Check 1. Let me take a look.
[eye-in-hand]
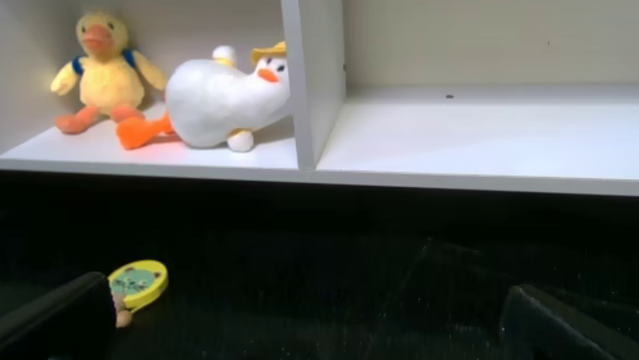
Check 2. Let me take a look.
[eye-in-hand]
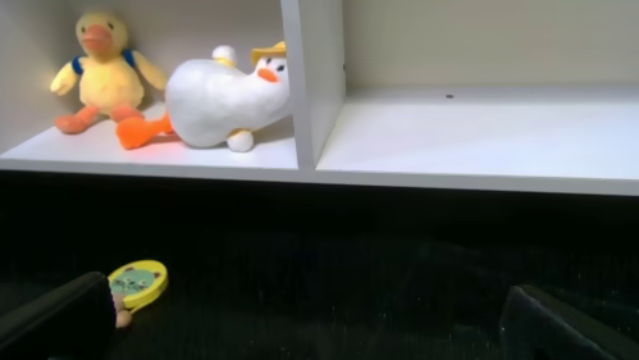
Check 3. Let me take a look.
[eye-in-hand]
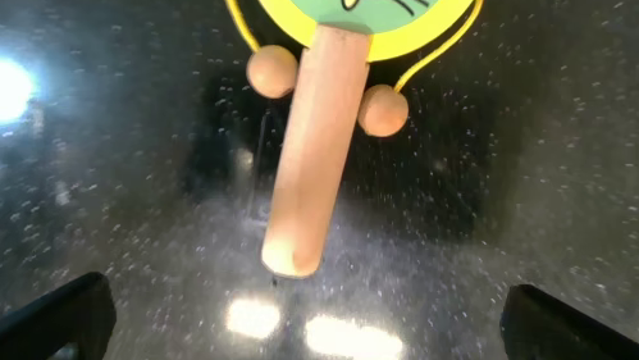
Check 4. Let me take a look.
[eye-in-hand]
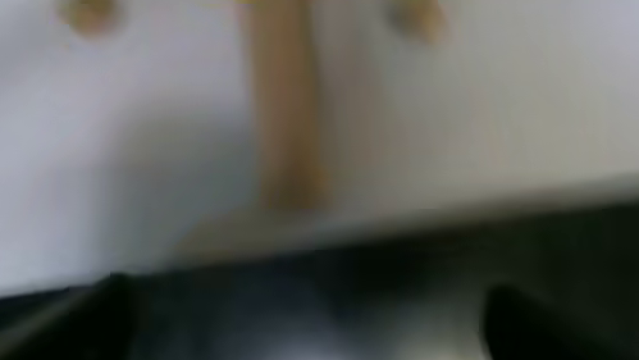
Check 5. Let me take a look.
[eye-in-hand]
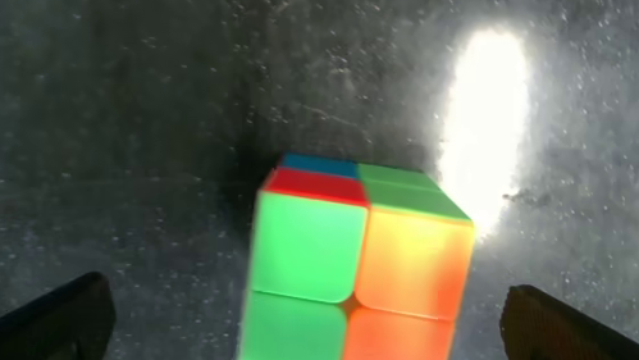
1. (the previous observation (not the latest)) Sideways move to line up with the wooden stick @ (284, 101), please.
Left: 0.8 cm.
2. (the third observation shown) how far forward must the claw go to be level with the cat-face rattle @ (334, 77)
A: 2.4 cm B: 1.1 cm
B
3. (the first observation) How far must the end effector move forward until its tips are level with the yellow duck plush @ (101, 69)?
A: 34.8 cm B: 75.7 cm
A
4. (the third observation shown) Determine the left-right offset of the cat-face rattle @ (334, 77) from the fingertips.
Right: 0.4 cm.
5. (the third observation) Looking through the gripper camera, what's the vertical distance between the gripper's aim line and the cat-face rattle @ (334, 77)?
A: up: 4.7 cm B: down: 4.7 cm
A
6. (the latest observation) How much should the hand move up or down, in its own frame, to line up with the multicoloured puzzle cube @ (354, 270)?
Up: 0.3 cm.
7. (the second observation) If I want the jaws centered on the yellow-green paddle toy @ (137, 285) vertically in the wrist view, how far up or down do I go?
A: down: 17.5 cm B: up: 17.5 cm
A
